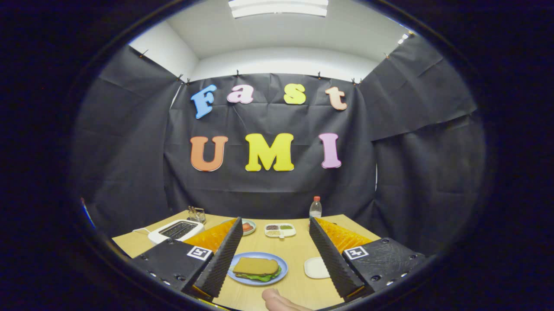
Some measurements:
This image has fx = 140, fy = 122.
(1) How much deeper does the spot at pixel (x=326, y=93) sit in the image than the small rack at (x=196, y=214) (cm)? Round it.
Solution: 50 cm
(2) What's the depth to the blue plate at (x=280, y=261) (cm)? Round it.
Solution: 36 cm
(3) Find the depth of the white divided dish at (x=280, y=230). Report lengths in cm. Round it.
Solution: 65 cm
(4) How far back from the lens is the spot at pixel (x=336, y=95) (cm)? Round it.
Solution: 109 cm
